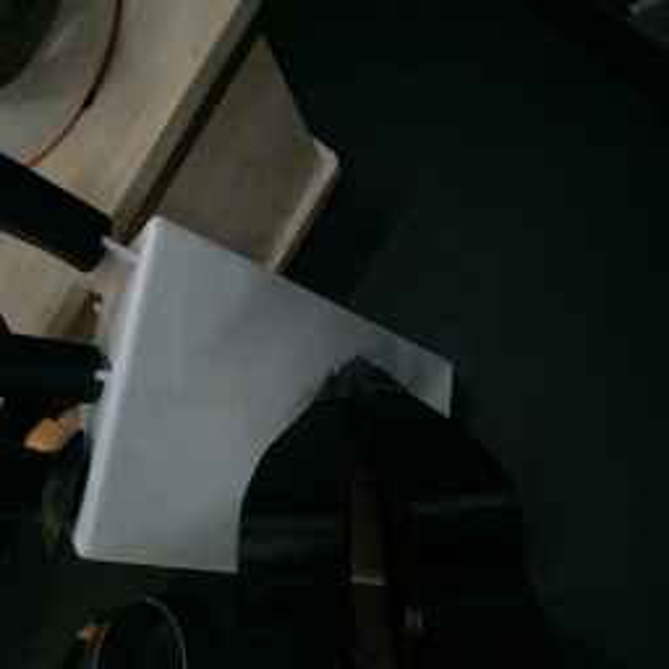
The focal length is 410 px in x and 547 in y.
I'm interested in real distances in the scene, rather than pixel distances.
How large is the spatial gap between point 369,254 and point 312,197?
0.137ft

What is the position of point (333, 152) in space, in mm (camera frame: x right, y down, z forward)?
(-2, -79, 240)

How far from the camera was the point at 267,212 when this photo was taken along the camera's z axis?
0.721 ft

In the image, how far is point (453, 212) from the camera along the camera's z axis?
220mm

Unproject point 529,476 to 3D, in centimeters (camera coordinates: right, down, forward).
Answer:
(8.4, 4.7, 17.8)

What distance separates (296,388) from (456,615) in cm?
7.3

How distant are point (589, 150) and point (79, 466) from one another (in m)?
0.23

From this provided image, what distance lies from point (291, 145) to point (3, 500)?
16.4cm

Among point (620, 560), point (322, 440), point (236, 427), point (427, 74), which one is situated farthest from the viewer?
point (427, 74)

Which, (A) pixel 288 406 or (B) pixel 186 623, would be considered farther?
(B) pixel 186 623

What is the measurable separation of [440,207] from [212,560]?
17.4 centimetres

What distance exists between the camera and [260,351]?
12.3 centimetres

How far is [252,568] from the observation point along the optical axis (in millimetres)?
71

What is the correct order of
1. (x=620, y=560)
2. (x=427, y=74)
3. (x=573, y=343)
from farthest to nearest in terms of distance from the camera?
(x=427, y=74)
(x=573, y=343)
(x=620, y=560)

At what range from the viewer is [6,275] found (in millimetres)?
163

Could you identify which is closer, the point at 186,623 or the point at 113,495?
the point at 113,495

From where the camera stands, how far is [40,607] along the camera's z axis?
0.25 metres

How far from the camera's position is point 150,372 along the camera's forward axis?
0.10m

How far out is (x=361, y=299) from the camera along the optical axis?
0.744ft

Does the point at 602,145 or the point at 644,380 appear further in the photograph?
the point at 602,145

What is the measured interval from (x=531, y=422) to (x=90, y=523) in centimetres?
17.0

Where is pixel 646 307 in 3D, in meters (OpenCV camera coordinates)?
(0.136, -0.008, 0.178)

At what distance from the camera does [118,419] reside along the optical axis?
0.328 feet
